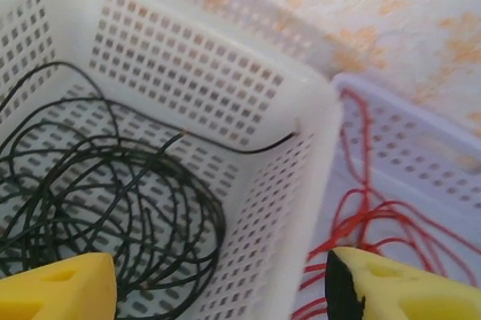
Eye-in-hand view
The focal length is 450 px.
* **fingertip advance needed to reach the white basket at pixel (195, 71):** 0.291 m
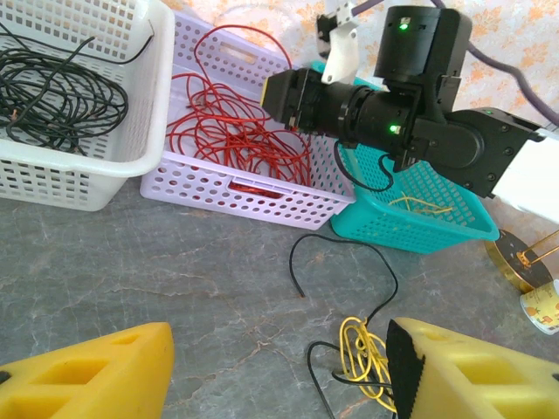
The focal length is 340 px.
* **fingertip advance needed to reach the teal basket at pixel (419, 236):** 0.357 m
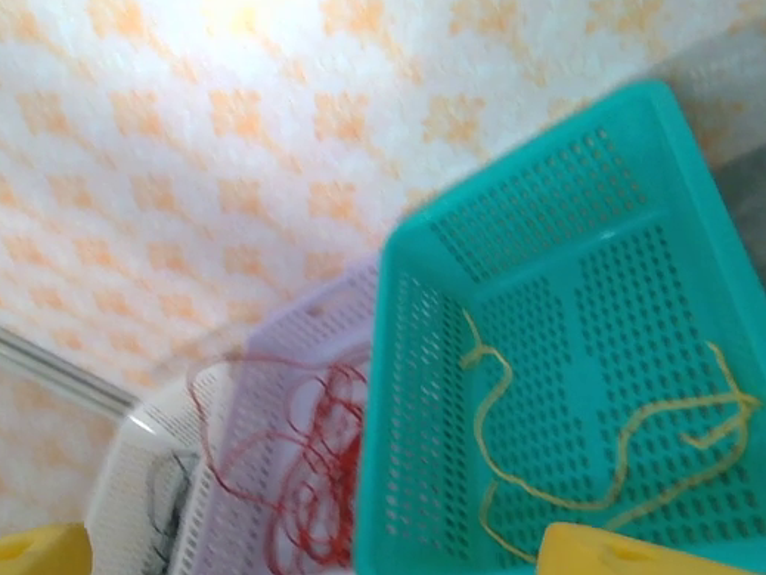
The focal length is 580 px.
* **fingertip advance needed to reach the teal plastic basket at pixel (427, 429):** 0.317 m
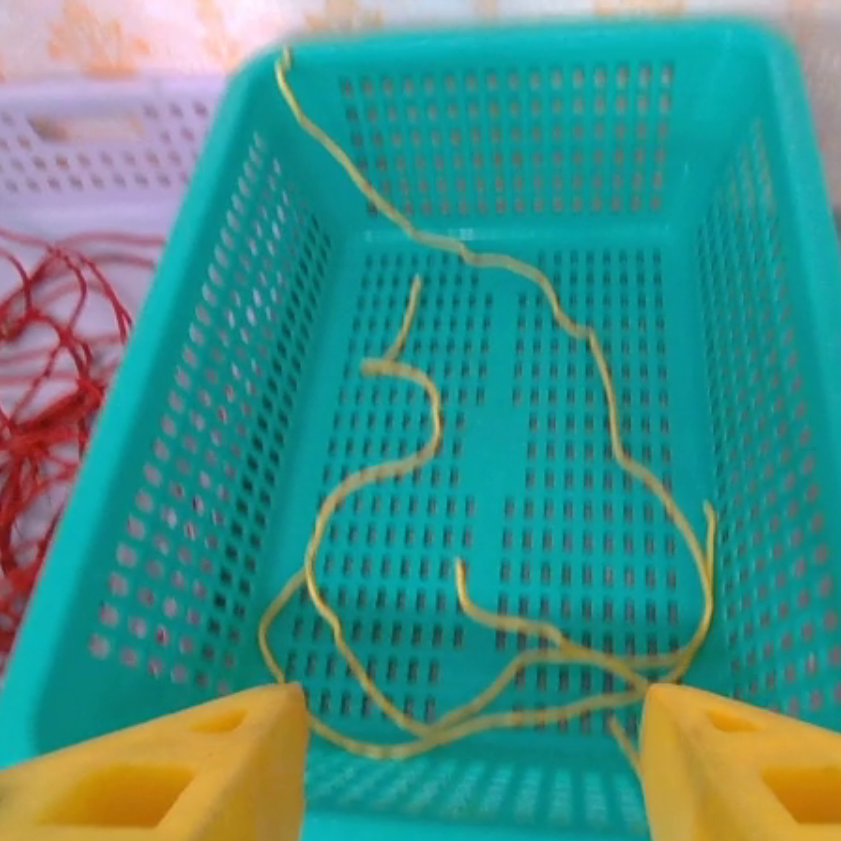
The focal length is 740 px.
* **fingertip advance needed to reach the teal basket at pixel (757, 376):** 0.207 m
